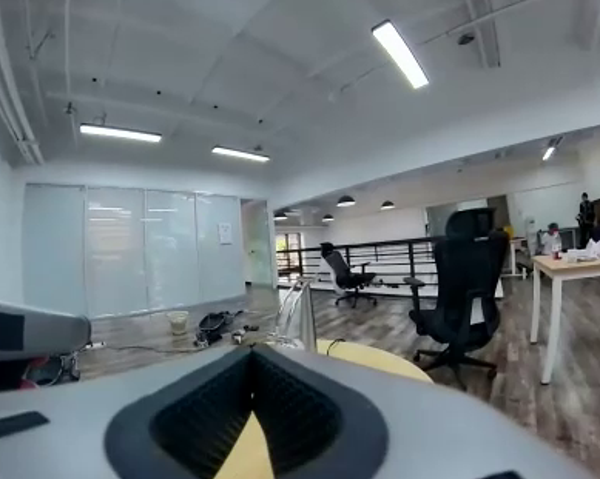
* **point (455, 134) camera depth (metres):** 3.105
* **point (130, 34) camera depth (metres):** 1.751
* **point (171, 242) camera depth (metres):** 3.994
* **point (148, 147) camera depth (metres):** 3.729
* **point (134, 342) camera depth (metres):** 2.154
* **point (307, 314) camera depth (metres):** 0.521
